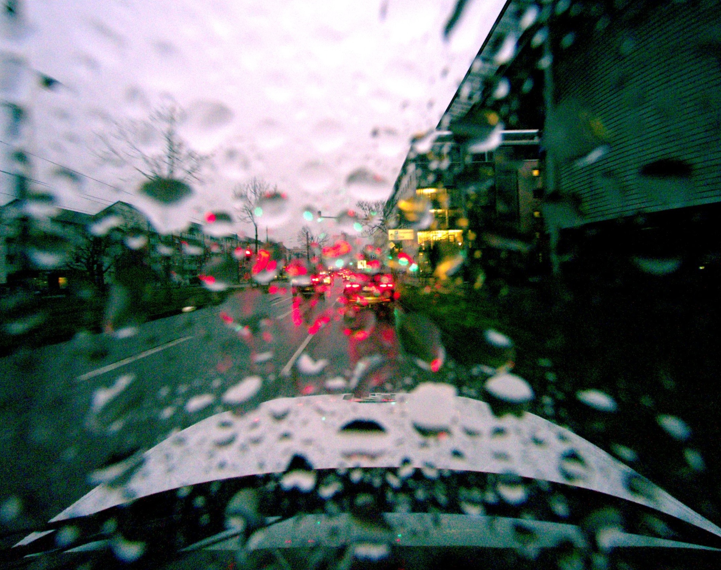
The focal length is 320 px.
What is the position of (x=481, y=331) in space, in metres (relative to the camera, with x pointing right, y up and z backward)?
(2.47, -0.91, -6.58)

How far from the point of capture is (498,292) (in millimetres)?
16788

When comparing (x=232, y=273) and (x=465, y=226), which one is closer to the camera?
(x=465, y=226)

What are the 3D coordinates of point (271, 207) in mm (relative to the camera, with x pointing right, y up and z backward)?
(-7734, 6742, -28151)

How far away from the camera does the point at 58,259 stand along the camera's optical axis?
5320 centimetres

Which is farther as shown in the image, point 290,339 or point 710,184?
point 710,184

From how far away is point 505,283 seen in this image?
2349 centimetres

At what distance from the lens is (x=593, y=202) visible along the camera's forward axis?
1842 centimetres

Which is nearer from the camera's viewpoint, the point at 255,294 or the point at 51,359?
the point at 51,359

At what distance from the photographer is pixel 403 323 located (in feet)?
35.1

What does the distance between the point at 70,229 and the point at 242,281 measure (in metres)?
30.1

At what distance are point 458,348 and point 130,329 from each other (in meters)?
8.90

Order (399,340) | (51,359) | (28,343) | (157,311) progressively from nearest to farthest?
(51,359), (28,343), (399,340), (157,311)

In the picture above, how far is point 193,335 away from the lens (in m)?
8.37

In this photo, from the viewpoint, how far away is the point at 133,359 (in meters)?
5.86

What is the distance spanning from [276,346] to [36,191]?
744 centimetres

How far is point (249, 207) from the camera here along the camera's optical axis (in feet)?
93.5

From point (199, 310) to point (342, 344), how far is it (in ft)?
23.1

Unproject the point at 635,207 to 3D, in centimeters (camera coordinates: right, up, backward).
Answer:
(1396, 390, -1606)

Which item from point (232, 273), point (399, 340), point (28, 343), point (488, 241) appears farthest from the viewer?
point (232, 273)

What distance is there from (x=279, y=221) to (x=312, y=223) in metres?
38.3

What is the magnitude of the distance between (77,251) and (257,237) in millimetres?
49675

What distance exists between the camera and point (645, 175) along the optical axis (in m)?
15.6
